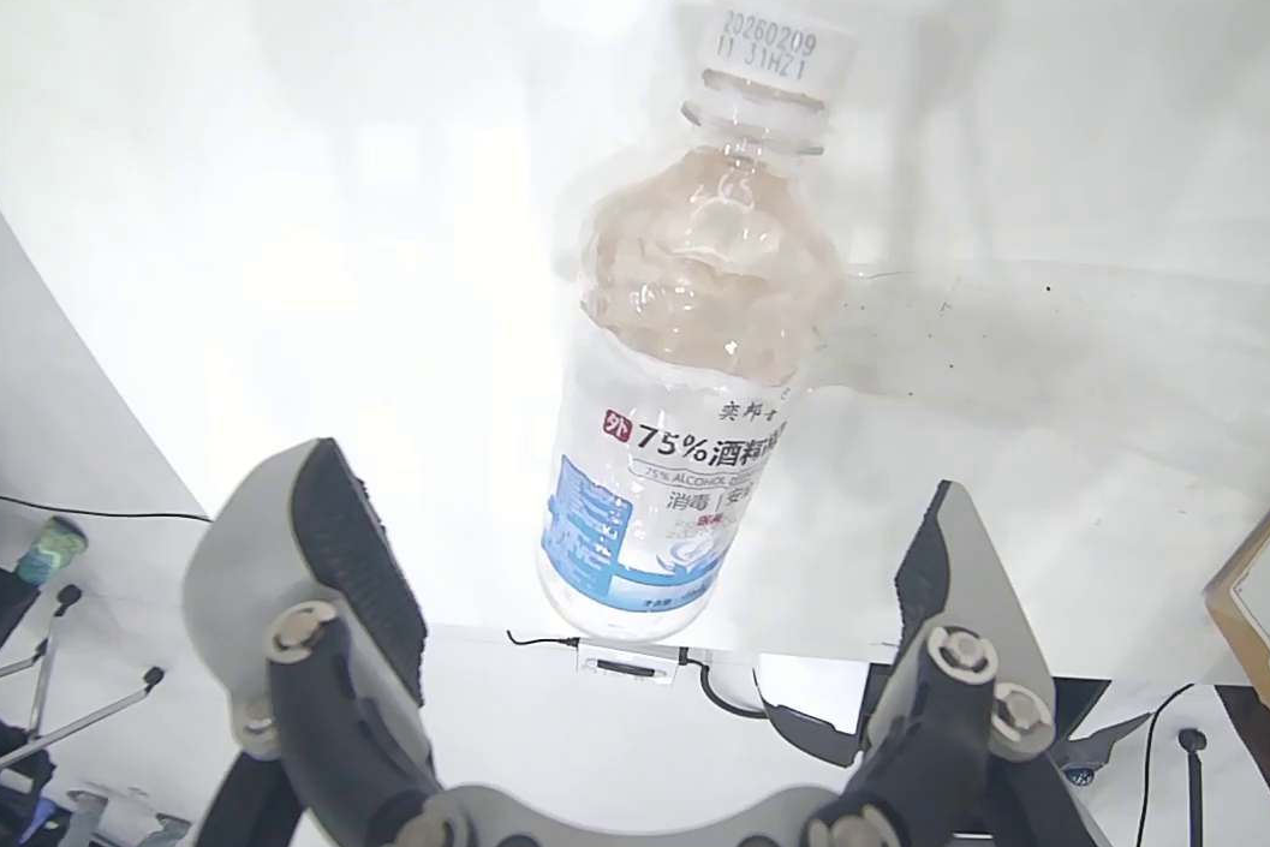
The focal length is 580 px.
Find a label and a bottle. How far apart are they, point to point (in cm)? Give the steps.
Label: pixel (662, 452), depth ~ 14.1 cm
Bottle: pixel (710, 275), depth ~ 12.6 cm
Difference in the image plane ~ 4.0 cm
Depth difference = 14.1 - 12.6 = 1.5 cm
Total distance = sqrt(difference in the image plane**2 + depth difference**2) = sqrt(4.0**2 + 1.5**2) = 4.3 cm
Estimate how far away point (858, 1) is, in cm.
12.6
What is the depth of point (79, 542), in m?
1.434
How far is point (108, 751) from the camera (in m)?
2.478
